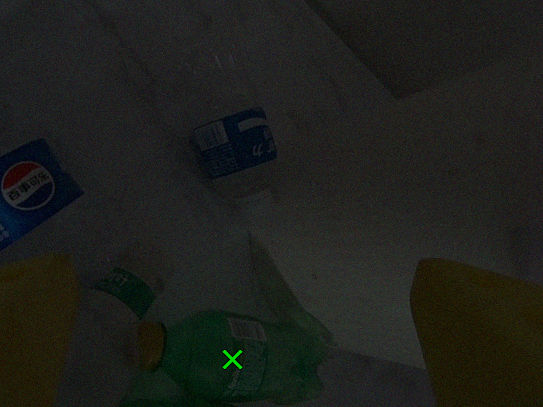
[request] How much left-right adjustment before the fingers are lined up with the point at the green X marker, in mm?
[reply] Left: 9 mm.
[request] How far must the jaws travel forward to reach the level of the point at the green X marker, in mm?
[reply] 116 mm.
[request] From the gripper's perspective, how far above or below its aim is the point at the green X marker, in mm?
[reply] Down: 202 mm.
